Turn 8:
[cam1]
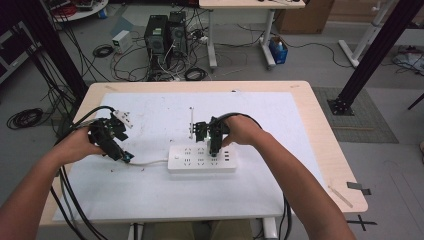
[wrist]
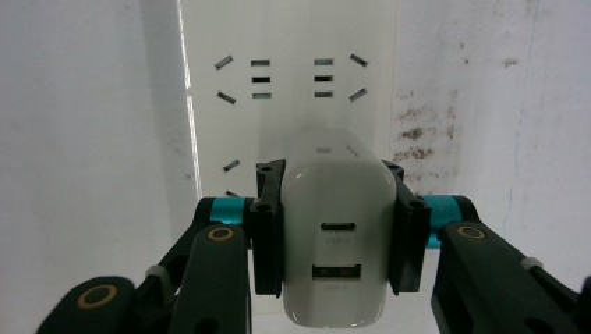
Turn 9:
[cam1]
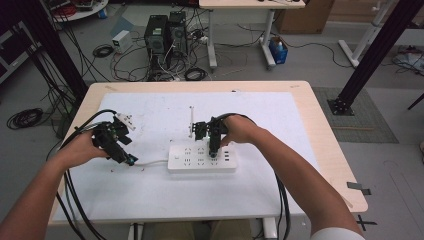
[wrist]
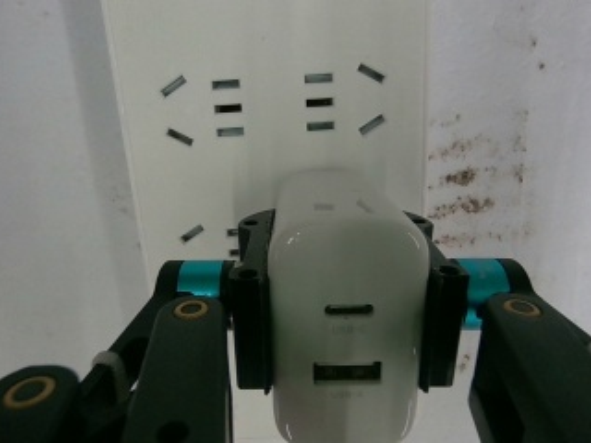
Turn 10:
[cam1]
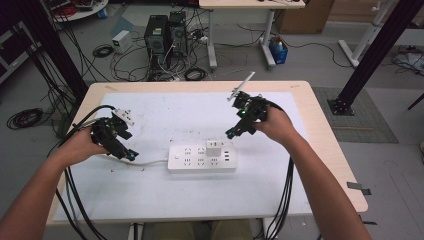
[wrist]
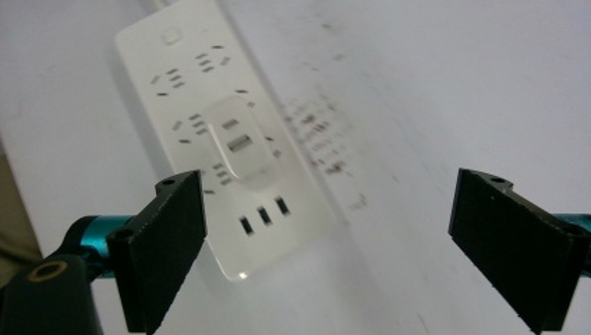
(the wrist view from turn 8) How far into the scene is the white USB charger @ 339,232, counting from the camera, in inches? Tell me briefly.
Somewhere near 3.1 in.

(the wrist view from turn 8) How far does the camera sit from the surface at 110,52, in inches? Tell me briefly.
The camera is 5.6 in from the surface at 110,52.

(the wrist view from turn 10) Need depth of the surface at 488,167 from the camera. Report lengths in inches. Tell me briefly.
Maybe 9.2 in.

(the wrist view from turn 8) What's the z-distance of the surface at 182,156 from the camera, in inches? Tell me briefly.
Roughly 6.1 in.

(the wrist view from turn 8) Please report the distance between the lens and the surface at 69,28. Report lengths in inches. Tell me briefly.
I'd estimate 5.4 in.

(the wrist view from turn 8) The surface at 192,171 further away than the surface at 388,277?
Yes

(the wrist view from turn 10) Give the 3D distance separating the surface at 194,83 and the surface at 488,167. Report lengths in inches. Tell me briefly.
roughly 9.2 in

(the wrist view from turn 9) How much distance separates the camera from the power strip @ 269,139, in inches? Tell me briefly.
Close to 4.4 in.

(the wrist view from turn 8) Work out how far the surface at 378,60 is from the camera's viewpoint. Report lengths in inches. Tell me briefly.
Depth: 4.8 in.

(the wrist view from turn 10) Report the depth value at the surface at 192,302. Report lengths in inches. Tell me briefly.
Its depth is about 8.9 in.

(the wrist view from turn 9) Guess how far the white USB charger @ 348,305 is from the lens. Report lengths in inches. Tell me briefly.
I'd estimate 3.0 in.

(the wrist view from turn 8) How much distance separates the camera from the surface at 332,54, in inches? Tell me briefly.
It's 4.7 in away.

